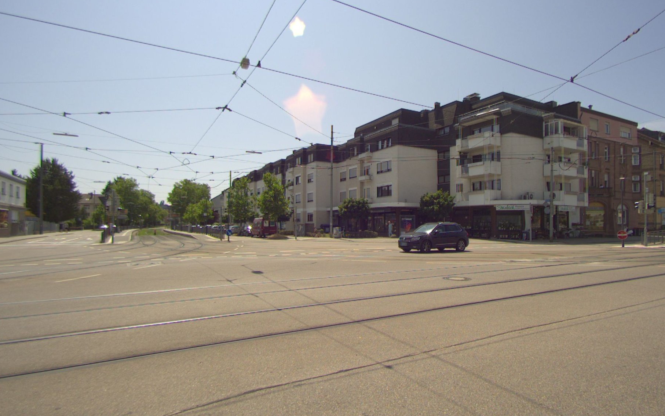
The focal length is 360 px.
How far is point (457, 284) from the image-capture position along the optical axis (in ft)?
27.9

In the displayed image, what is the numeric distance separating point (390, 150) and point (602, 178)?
27.4 meters

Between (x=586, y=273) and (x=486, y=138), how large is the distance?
27.8 m

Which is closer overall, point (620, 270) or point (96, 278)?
point (96, 278)

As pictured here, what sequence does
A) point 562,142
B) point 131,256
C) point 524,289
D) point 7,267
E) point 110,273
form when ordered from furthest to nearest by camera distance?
point 562,142, point 131,256, point 7,267, point 110,273, point 524,289

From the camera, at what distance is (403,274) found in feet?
32.3

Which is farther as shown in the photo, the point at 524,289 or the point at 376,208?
the point at 376,208

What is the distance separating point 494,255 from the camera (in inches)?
600

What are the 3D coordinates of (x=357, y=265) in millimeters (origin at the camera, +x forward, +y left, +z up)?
(11865, -838, -1821)

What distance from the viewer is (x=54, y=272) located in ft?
33.7

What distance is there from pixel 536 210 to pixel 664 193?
31.9 metres

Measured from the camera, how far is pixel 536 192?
122 ft

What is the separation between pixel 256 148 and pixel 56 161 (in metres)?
65.6

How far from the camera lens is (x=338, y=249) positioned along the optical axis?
18.4 metres

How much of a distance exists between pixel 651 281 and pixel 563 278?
1.92 meters

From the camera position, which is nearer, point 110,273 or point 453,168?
point 110,273

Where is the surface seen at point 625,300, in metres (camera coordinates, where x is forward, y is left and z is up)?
(6.65, -5.53, -1.67)

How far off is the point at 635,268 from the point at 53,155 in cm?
9938

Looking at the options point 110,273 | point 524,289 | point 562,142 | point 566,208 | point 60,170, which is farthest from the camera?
point 60,170

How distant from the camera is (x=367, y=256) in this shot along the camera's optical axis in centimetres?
1477

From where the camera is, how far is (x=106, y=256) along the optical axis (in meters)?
15.5

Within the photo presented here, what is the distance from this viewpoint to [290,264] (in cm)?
1198

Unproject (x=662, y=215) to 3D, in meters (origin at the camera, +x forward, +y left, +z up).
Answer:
(53.36, -49.76, -1.11)
